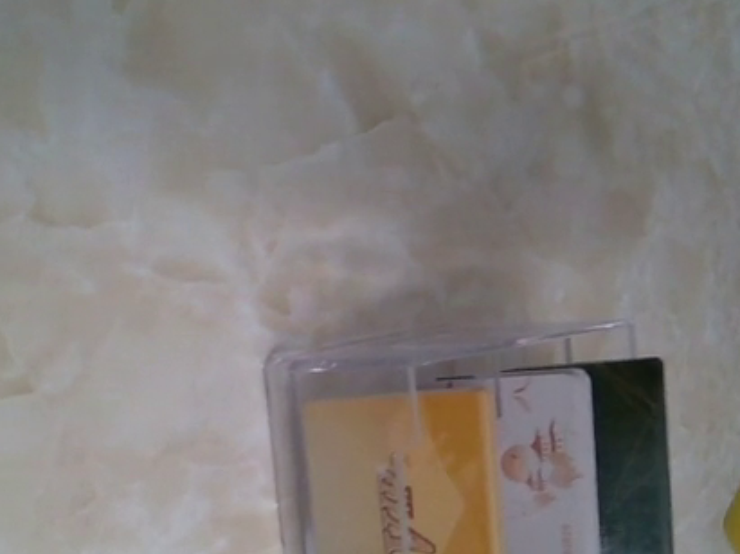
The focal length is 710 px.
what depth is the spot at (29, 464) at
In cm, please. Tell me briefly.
Along the camera's viewing axis, the spot at (29, 464) is 16.9 cm out.
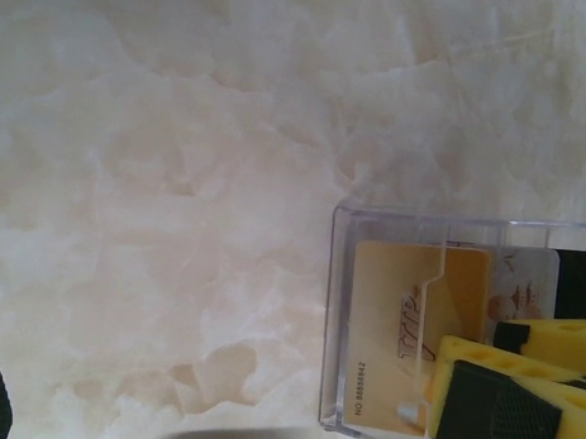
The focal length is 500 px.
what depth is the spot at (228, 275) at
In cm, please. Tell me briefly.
Along the camera's viewing axis, the spot at (228, 275) is 19.6 cm out.
